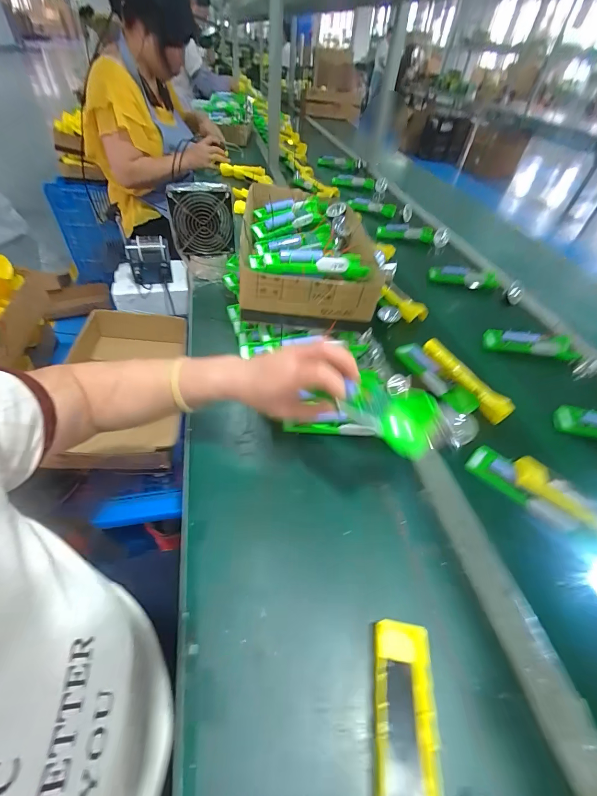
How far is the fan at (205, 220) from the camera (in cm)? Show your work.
Edges: (200, 181), (200, 257)
True span: about 15.7 cm
Apparent span = 257 - 181 = 76 px
Focal length: about 320 px
Depth = focal length * true span / apparent span = 320 * 15.7 / 76 = 66.1 cm
